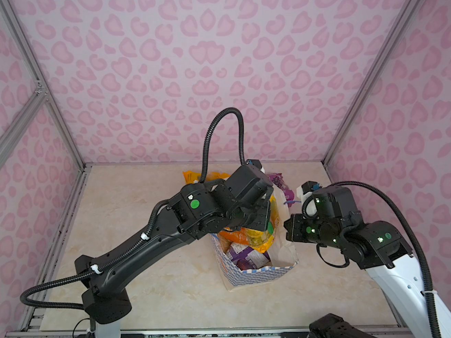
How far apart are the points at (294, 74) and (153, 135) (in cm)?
60.9
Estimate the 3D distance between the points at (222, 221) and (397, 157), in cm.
80.0
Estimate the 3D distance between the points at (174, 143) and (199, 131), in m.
0.125
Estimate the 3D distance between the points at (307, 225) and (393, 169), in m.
0.545
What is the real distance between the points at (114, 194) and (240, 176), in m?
0.805
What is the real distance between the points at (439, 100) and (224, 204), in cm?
74.9
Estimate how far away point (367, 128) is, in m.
1.001
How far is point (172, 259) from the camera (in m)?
0.926
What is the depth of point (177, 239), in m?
0.408
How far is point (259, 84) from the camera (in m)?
0.976
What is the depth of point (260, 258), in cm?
85.5
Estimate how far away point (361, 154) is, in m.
1.038
